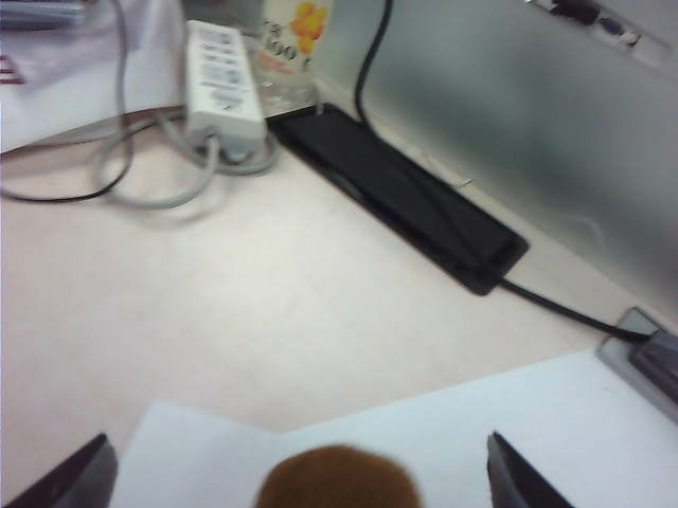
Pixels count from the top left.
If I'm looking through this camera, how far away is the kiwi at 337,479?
~14.8 cm

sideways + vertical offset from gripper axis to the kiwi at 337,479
0.6 cm right, 5.5 cm down

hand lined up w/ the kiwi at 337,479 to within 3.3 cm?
no

